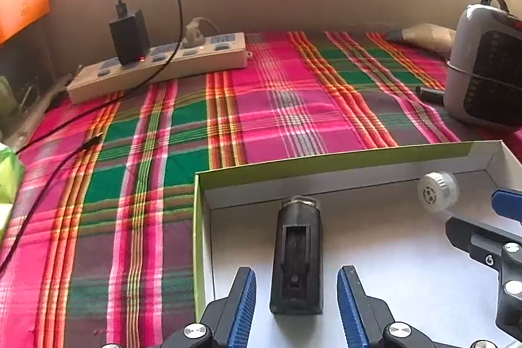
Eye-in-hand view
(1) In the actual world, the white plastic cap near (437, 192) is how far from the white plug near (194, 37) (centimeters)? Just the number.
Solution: 34.2
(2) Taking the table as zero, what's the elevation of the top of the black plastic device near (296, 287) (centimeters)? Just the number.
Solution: 2.5
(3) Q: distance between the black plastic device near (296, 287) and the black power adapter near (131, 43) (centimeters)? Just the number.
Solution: 35.5
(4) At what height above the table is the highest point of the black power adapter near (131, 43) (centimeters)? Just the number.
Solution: 9.2
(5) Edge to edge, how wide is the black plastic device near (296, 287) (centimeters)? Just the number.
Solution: 2.4
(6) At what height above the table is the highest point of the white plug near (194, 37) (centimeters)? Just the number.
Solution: 5.1
